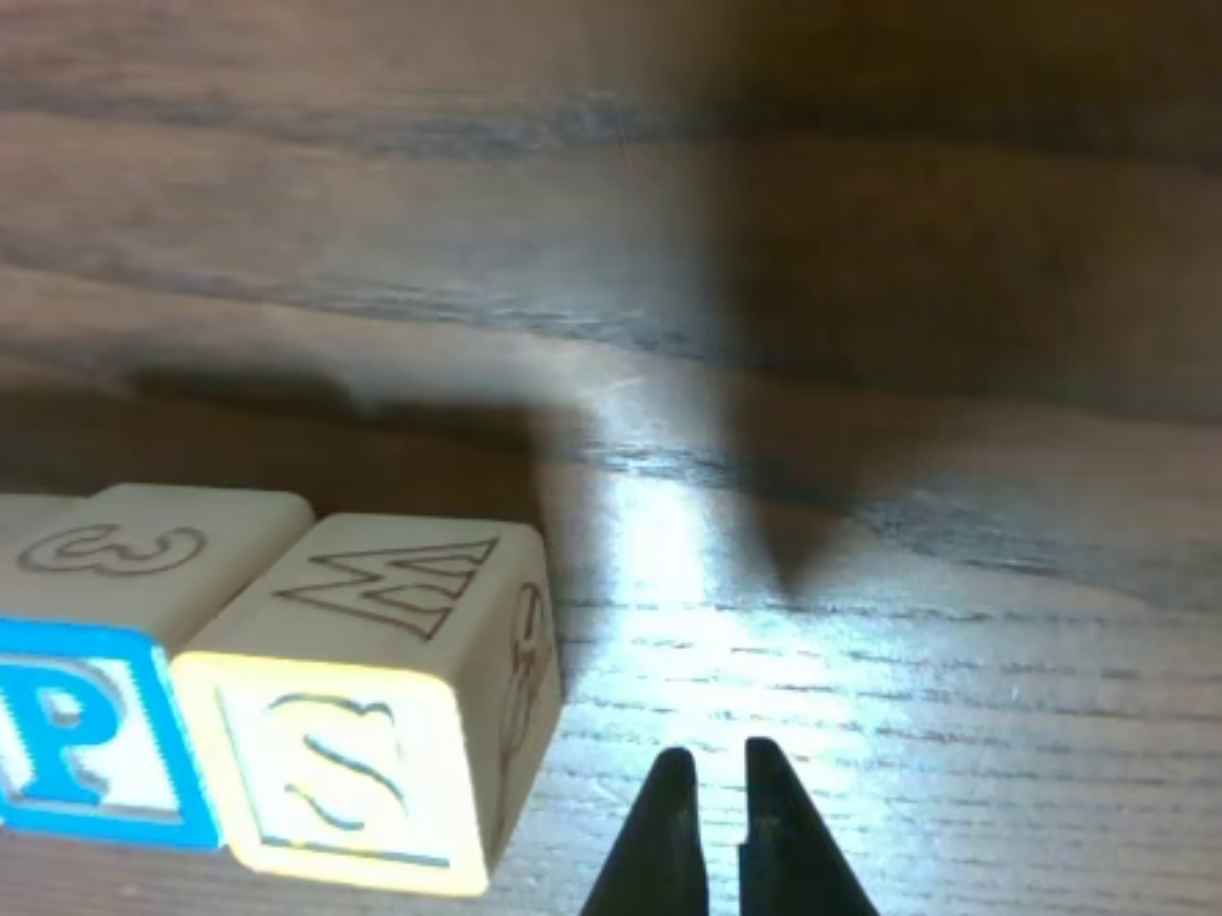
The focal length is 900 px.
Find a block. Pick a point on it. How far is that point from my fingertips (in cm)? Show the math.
Where the fingertips would meet: pixel (692, 821), depth ≈ 9.5 cm
Block: pixel (368, 680), depth ≈ 8.5 cm
Forward = object depth - fingertip depth = 8.5 - 9.5 = -1.0 cm
Right of the fingertips ≈ -3.1 cm
Down from the fingertips ≈ -1.7 cm
Total distance = √(forward² + right² + down²) = √((-1.0)² + (-3.1)² + (-1.7)²) = 3.7 cm
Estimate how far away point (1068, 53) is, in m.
0.080
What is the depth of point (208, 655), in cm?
8.7
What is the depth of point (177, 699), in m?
0.090
